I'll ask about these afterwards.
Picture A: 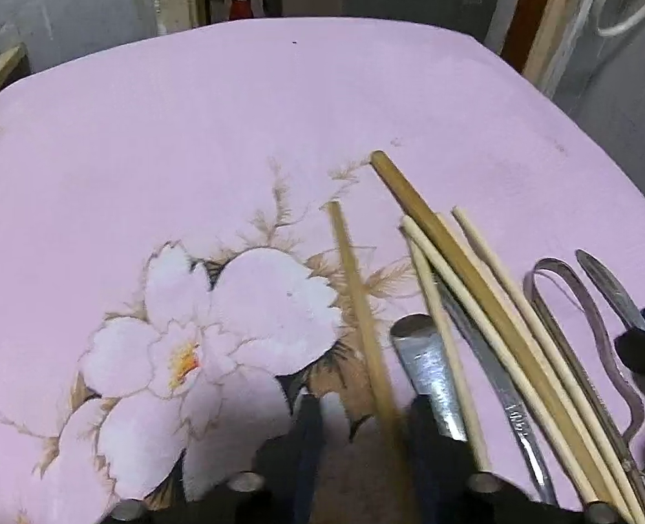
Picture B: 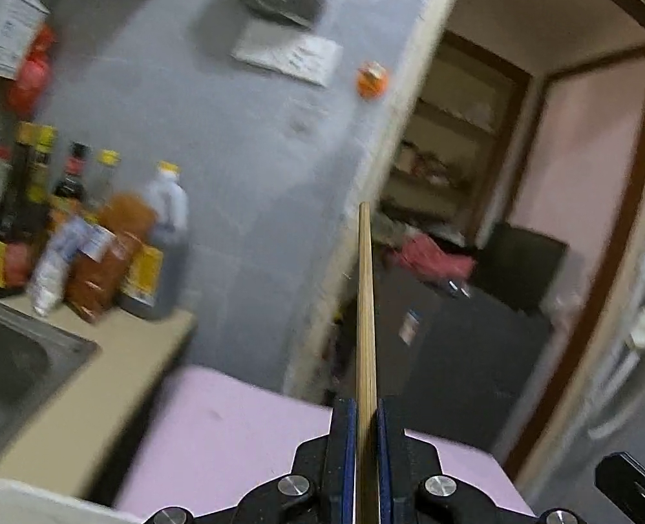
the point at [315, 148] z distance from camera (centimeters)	68.5
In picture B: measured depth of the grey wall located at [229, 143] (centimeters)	67.0
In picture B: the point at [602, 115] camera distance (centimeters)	122.9
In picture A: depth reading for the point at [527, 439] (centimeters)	11.6
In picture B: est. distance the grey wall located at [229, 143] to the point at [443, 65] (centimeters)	172.8
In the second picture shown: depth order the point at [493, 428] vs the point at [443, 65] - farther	point at [443, 65]
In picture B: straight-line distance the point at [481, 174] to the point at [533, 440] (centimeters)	146.6
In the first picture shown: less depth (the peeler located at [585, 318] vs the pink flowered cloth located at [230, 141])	peeler
